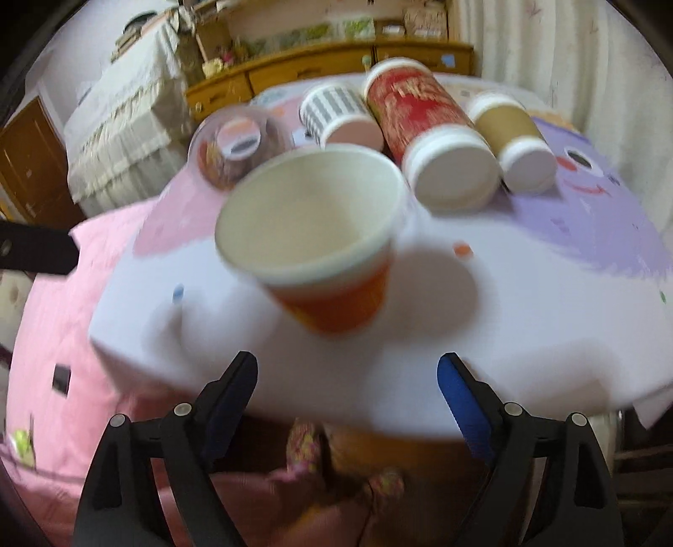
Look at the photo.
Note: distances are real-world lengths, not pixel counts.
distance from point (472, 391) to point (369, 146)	20.4 centimetres
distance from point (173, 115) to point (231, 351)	125.7 centimetres
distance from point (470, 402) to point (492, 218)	12.2 centimetres
